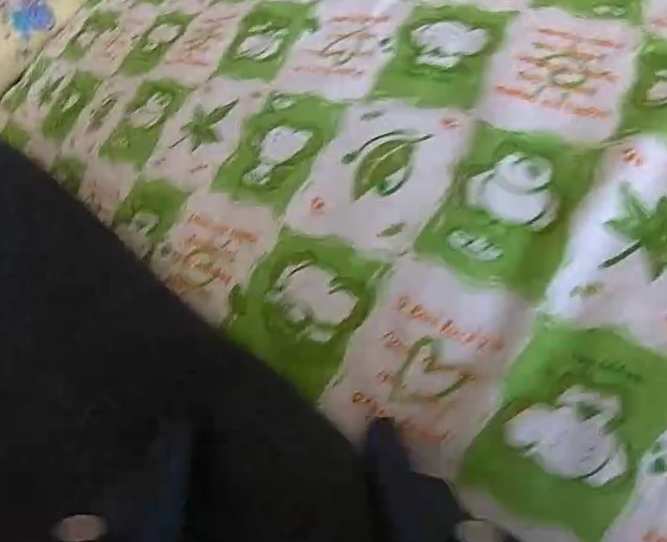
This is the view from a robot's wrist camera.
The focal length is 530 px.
1. What's the z-distance of the surface at [78, 277] from the camera?
About 14.8 cm.
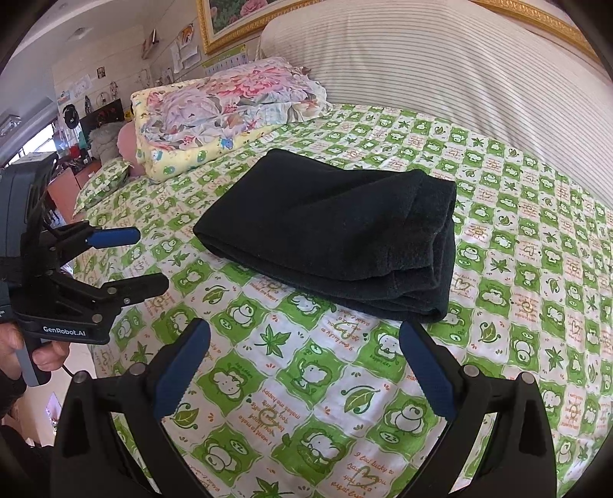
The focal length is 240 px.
2. What's the z-distance of the surface at [386, 425] from the camera?
About 12.3 cm.
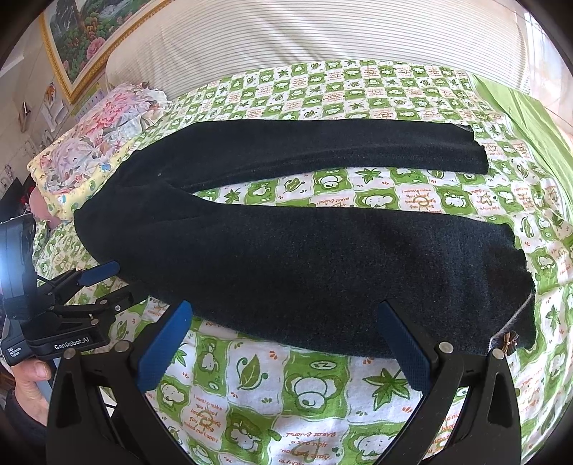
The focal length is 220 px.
3. What's the z-distance of the surface at [244, 233] from the camera?
About 19.8 cm.
